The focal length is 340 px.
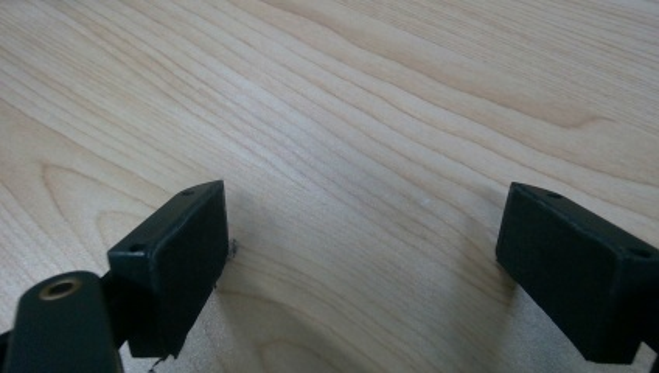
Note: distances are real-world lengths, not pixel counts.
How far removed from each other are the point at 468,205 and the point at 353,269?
4.3cm

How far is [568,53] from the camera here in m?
0.140

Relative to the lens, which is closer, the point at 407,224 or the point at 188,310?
the point at 188,310

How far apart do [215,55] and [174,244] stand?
10.1 centimetres

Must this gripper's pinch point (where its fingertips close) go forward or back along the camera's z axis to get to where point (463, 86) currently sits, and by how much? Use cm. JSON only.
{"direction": "forward", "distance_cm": 1.9}

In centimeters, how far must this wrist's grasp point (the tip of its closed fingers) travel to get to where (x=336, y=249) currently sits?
1.7

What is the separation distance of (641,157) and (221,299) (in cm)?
14.7

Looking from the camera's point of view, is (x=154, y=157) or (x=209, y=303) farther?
(x=154, y=157)

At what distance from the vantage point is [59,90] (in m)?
0.133

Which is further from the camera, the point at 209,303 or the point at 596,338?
the point at 209,303

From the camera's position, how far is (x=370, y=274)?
0.327ft

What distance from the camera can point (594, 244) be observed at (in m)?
0.063

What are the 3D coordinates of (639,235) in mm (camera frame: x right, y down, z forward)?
(97, 15, 104)

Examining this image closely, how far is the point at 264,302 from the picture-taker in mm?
96

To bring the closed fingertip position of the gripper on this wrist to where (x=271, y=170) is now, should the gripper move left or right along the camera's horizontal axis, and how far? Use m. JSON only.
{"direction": "left", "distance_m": 0.028}

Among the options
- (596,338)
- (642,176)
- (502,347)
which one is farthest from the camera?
(642,176)

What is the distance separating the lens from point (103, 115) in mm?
127

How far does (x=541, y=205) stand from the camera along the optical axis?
0.075 m

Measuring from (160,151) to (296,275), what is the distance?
0.066 metres

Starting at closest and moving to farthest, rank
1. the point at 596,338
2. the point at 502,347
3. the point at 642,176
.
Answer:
the point at 596,338 → the point at 502,347 → the point at 642,176

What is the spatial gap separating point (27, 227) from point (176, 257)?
77mm

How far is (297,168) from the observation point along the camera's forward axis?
115 mm

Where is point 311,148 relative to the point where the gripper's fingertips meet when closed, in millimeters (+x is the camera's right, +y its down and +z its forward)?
(-15, -20, 7)

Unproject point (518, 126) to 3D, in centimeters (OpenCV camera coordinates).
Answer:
(6.9, -2.2, 12.3)

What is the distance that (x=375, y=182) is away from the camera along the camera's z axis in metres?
0.113

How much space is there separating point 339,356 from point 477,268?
0.048 meters

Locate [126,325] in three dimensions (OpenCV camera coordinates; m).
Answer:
(-0.037, 0.026, 0.062)
